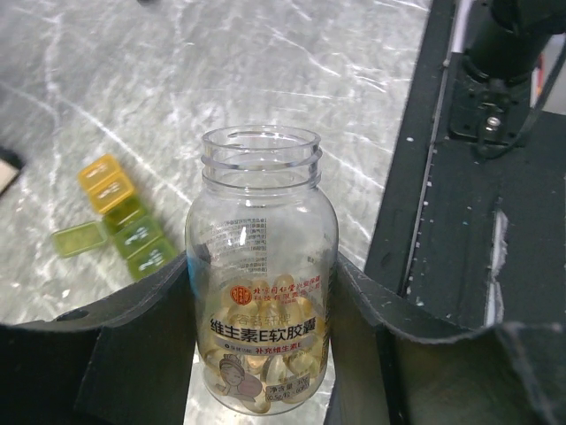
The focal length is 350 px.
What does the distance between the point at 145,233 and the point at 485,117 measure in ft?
1.118

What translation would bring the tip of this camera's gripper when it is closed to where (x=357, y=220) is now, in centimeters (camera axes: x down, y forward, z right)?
(-1.2, 16.6, 7.5)

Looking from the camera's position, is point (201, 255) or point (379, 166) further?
point (379, 166)

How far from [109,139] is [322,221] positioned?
364mm

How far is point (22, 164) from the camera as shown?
39.1 centimetres

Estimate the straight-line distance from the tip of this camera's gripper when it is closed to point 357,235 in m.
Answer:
0.177

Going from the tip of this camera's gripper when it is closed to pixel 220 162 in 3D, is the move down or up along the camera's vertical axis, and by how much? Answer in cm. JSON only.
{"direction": "up", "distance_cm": 3.2}

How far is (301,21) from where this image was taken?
0.436 metres

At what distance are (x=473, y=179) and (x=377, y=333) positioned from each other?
29.9 cm

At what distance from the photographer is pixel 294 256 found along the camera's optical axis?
0.102 metres

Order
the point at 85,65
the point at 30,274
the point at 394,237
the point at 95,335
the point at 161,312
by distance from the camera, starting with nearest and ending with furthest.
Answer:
the point at 95,335
the point at 161,312
the point at 394,237
the point at 30,274
the point at 85,65

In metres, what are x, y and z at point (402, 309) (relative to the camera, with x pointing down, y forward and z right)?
(0.023, 0.083, 0.029)

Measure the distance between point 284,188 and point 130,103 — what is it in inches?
15.09

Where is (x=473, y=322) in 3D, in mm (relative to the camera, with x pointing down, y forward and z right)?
(84, 266, 149)

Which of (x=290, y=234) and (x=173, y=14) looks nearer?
(x=290, y=234)

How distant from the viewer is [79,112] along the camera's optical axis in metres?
0.416

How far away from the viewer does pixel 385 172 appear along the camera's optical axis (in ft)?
1.092

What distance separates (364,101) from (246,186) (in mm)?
312

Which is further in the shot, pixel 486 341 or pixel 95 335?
pixel 95 335

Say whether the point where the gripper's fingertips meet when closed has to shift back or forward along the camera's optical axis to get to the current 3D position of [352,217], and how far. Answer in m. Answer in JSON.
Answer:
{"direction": "forward", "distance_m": 0.168}

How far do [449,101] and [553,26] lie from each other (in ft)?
0.317

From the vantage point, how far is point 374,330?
7.0cm

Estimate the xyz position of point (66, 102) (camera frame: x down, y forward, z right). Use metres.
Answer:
(-0.140, 0.426, -0.268)

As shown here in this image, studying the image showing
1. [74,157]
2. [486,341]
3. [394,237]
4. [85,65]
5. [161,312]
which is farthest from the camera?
[85,65]

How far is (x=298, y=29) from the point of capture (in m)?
0.431

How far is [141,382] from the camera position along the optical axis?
0.259 ft

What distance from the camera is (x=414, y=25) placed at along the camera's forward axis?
41.1 centimetres
